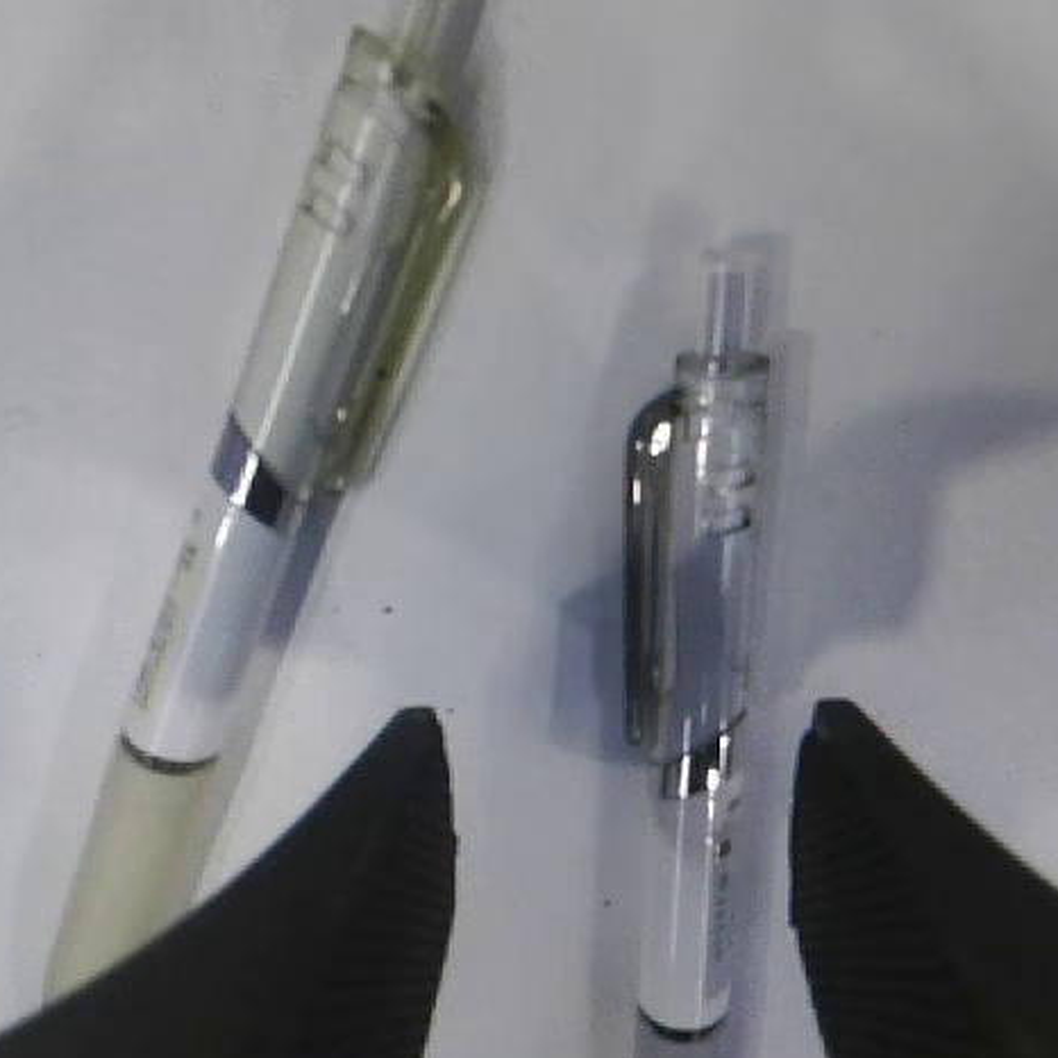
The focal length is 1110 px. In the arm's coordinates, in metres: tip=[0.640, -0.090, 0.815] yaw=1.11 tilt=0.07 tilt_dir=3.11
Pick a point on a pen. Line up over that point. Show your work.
Pen: at (695, 441)
Going straight down, the gripper lands at: (617, 677)
Error right in the image ≈ 0.009 m
Error up in the image ≈ 0.029 m
Image right, in the arm's axes = (cos(yaw), sin(yaw)) = (cos(1.11), sin(1.11)) = (0.445, 0.896)
Image up, in the arm's axes = (-sin(yaw), cos(yaw)) = (-0.896, 0.445)
Move = error right · image right + error up · image up = 0.009 · (0.445, 0.896) + 0.029 · (-0.896, 0.445) = (-0.022, 0.021) m
New position = tip + move = (0.640, -0.090) + (-0.022, 0.021) = (0.618, -0.069) m
Distance to move = √((-0.022)² + 0.021²) = 0.030 m
Lined up before moving (within 0.02 m)? 0.030 ≥ 0.02, so no
